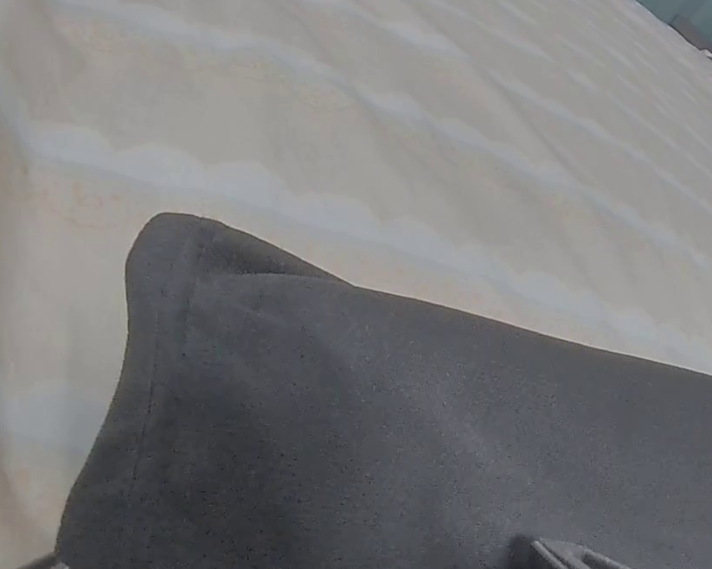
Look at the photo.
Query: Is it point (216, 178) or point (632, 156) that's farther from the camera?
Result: point (632, 156)
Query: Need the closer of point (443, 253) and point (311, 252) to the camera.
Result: point (311, 252)
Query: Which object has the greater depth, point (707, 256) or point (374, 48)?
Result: point (707, 256)
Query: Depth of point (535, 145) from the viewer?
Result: 9 in
